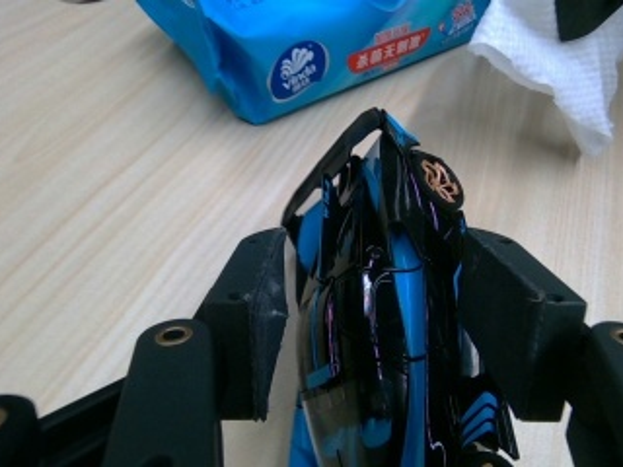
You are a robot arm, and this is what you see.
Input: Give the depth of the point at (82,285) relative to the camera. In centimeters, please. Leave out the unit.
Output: 18.0
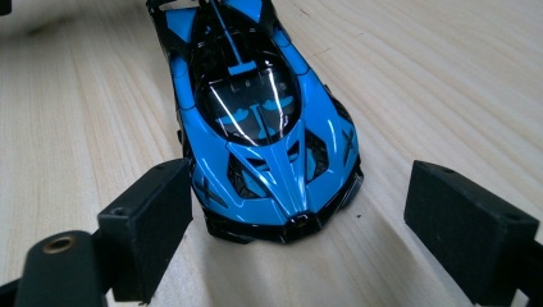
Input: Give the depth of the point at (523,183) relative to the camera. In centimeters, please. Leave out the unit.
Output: 11.6
